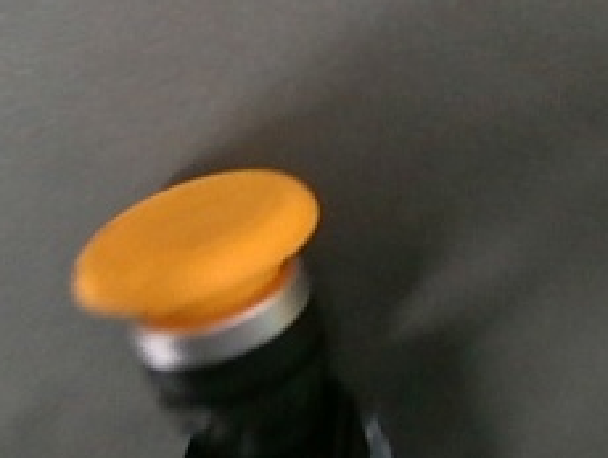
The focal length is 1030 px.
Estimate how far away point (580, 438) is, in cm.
18.8
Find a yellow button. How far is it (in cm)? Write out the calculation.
Location: (199, 244)
Opposite edges: (73, 296), (321, 213)
Apparent size = √((321 - 73)² + (296 - 213)²) = 262 px
Physical size ≈ 3.9 cm
Depth = focal length · physical size / apparent size = 1030 · 3.9 / 262 = 15.3 cm
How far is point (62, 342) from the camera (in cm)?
19.1
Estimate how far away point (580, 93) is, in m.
0.166
